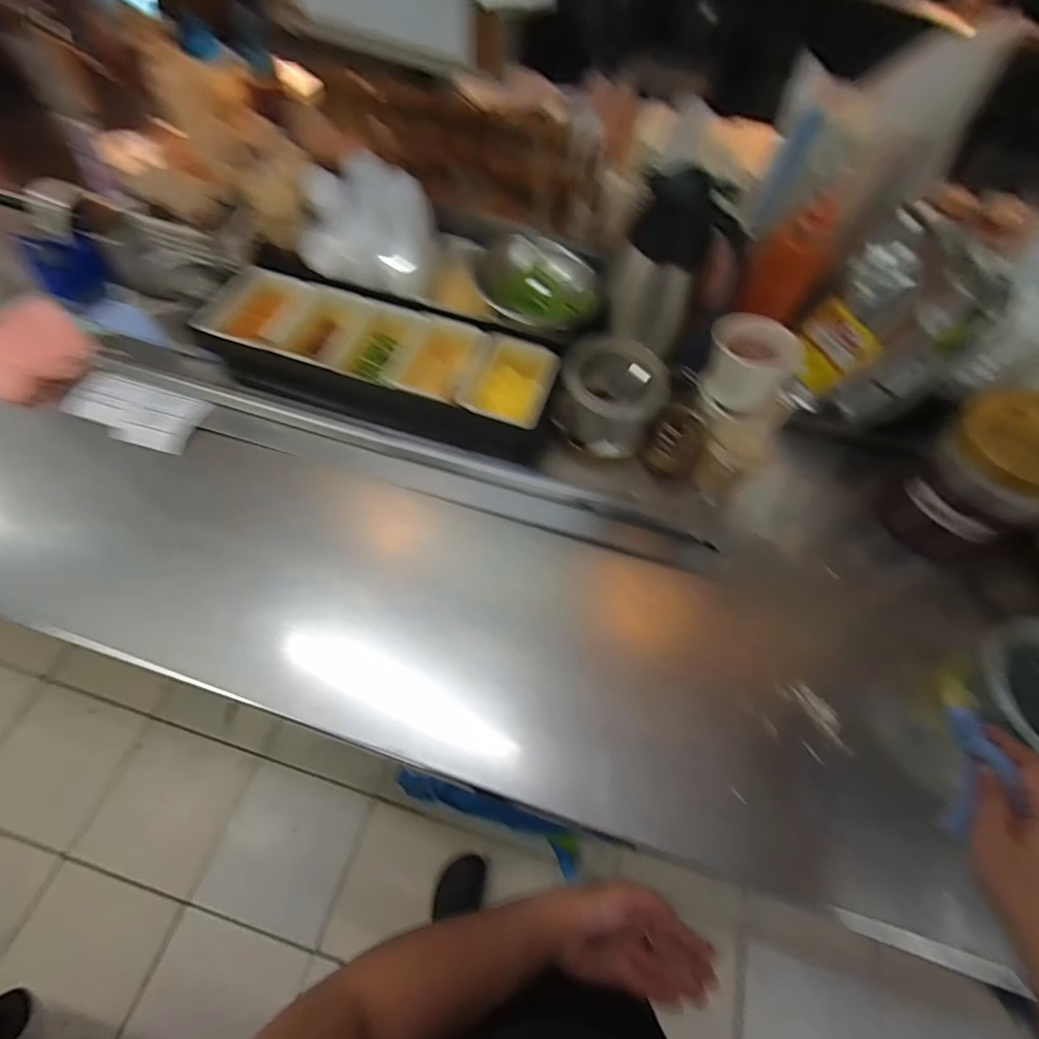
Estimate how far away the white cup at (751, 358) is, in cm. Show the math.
Endpoints: (704, 366), (802, 366)
Actual size ≈ 12.7 cm
Size in the image = 802 − 704 = 98 px
Focal length ≈ 490 px
Distance from the camera = focal length × actual size ÷ size in the image = 490 × 12.7 ÷ 98 = 63.5 cm
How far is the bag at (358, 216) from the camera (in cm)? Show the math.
Endpoints: (367, 150), (367, 289)
Actual size ≈ 18.4 cm
Size in the image = 289 − 150 = 139 px
Distance from the camera = focal length × actual size ÷ size in the image = 490 × 18.4 ÷ 139 = 64.9 cm
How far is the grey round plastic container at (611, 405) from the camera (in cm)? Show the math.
Endpoints: (611, 335), (611, 460)
Actual size ≈ 16.7 cm
Size in the image = 460 − 335 = 125 px
Distance from the camera = focal length × actual size ÷ size in the image = 490 × 16.7 ÷ 125 = 65.5 cm
